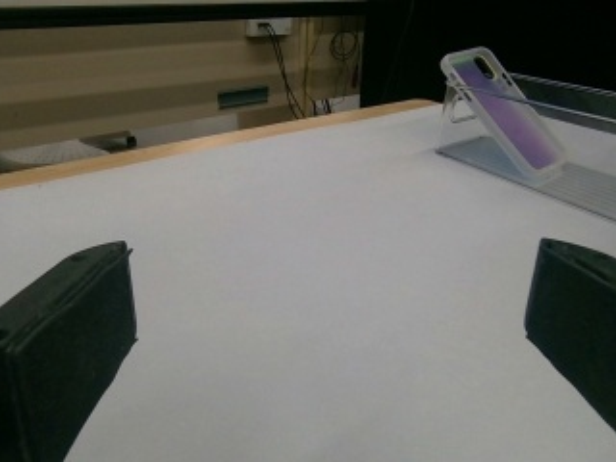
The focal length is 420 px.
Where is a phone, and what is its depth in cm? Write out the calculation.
Position in the image: (478, 77)
Endpoints: (459, 52), (554, 173)
Apparent span = √((554 − 459)² + (173 − 52)²) = 154 px
True span ≈ 15.2 cm
Distance = focal length × true span ÷ apparent span = 420 × 15.2 ÷ 154 = 41.5 cm
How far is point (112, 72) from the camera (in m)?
1.29
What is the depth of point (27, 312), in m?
0.06
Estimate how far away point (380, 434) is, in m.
0.17
